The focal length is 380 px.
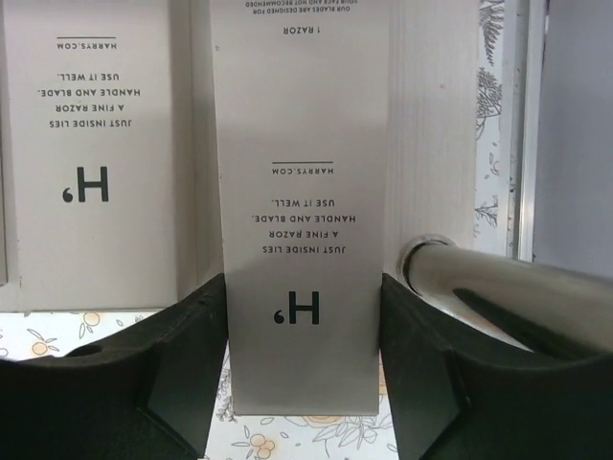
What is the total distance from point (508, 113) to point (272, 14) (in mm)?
196

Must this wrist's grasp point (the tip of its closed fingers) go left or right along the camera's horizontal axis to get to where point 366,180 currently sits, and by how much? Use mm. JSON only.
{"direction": "right", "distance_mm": 20}

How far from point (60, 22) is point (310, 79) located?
0.088 metres

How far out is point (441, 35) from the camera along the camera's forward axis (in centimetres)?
16.5

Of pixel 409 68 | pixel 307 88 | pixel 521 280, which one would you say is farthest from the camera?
pixel 409 68

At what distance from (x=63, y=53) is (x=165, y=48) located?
3.4cm

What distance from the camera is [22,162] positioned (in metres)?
0.128

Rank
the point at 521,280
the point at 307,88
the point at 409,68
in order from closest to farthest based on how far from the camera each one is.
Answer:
the point at 521,280 < the point at 307,88 < the point at 409,68

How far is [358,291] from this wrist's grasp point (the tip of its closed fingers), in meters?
0.030

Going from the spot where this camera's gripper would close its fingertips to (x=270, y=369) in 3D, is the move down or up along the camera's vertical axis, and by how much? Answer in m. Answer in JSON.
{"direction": "down", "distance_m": 0.028}

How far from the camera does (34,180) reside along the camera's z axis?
0.423 feet

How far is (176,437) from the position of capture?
0.089 metres

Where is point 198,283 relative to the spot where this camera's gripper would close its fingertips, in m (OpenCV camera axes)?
(-0.042, 0.000, 0.001)

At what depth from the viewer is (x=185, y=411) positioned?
9.5cm

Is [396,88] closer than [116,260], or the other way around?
[116,260]

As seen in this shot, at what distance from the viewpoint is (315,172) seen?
0.395 ft

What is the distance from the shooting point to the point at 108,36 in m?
0.127

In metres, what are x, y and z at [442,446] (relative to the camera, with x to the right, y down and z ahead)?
(0.029, 0.045, 0.079)

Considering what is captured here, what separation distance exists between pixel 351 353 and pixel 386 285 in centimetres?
2.6

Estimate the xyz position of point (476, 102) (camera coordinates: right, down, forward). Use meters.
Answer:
(0.077, -0.060, 0.169)

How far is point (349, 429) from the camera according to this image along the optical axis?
0.243 m

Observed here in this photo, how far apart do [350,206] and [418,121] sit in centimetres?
7.1

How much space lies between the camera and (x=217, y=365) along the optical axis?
128mm

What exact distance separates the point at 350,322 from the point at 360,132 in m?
0.063

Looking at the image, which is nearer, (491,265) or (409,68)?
(491,265)

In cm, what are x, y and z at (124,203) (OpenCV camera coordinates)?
(-6.4, -1.1, 13.1)

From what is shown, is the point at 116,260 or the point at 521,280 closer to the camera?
the point at 521,280
